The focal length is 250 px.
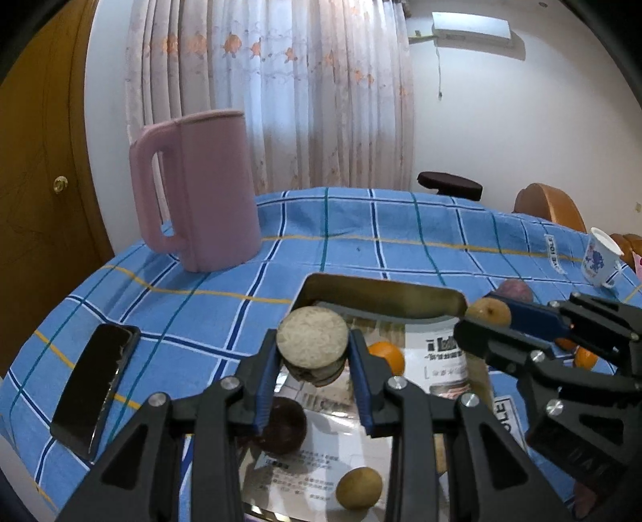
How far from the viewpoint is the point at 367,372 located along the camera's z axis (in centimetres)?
8.5

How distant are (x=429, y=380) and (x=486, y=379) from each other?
0.183ft

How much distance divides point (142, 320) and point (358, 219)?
0.35m

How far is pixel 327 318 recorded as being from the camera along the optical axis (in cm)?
11.4

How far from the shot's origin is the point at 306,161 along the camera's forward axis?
122.8 centimetres

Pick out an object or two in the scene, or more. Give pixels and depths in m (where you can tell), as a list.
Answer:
- dark fruit (283, 426): 0.125 m
- metal tray (381, 295): 0.223 m
- dark stool (450, 185): 1.717 m
- tan fruit (358, 488)
- tall pink jug (201, 189): 0.268 m
- white printed cup (602, 257)

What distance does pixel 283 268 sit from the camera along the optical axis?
0.32 metres

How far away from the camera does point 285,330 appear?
111 millimetres

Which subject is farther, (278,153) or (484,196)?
(484,196)

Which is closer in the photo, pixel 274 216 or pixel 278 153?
pixel 274 216

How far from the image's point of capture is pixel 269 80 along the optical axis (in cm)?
87.6

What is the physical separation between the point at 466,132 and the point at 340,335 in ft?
8.77

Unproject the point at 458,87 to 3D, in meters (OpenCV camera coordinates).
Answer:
(1.423, -1.838, 1.562)

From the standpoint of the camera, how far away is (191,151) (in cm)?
24.0

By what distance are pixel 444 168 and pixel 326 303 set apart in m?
2.56

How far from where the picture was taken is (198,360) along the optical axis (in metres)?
0.19

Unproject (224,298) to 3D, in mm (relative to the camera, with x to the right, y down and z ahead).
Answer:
(-101, 27, 266)

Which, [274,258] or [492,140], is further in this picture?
[492,140]
